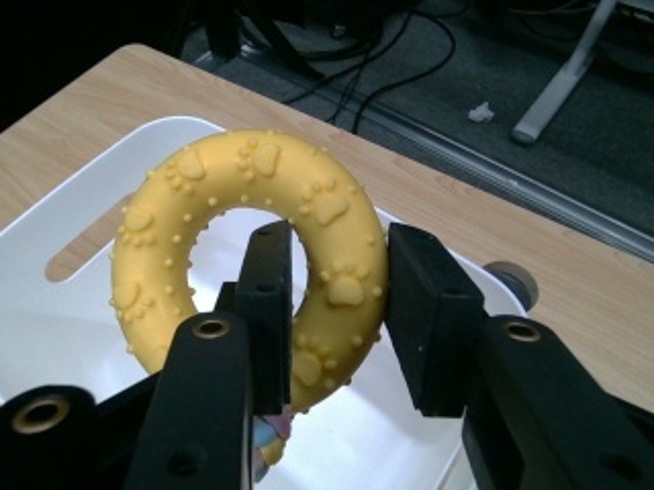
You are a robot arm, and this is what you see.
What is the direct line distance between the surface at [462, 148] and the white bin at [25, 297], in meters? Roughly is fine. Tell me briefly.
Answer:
Close to 1.21 meters.
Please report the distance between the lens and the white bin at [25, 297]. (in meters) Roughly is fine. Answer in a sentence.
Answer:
That's 0.26 meters.
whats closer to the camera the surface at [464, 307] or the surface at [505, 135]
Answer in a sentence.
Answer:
The surface at [464, 307] is closest.
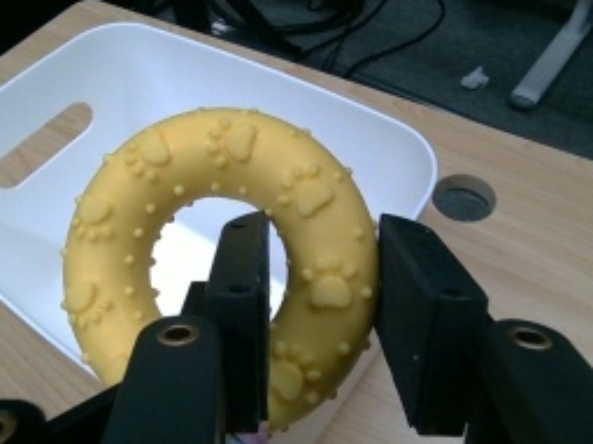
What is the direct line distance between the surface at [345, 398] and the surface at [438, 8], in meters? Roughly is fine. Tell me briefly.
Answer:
Close to 1.59 meters.
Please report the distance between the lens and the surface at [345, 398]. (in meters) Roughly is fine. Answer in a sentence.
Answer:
That's 0.32 meters.
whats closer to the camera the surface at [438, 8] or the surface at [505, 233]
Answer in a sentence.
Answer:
The surface at [505, 233] is closest.
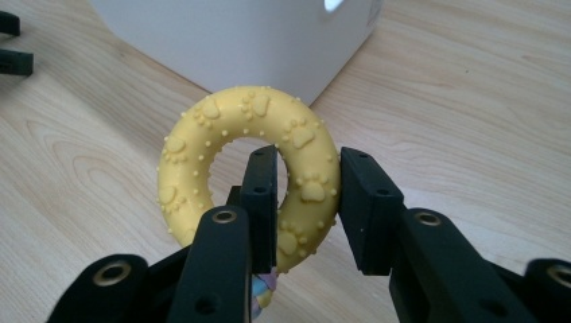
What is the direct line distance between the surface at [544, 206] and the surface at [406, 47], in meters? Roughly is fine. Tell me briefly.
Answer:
Close to 0.17 meters.
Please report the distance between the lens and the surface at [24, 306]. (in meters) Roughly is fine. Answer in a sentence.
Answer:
That's 0.20 meters.
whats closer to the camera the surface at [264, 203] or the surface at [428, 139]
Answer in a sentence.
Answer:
The surface at [264, 203] is closest.
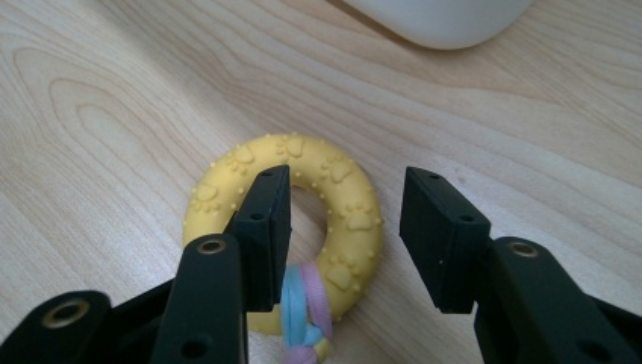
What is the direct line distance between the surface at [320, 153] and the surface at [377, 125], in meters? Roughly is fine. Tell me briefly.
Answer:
Close to 0.04 meters.
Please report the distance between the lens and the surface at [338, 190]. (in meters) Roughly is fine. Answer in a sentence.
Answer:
That's 0.11 meters.
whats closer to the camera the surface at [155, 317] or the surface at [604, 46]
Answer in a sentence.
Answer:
The surface at [155, 317] is closest.
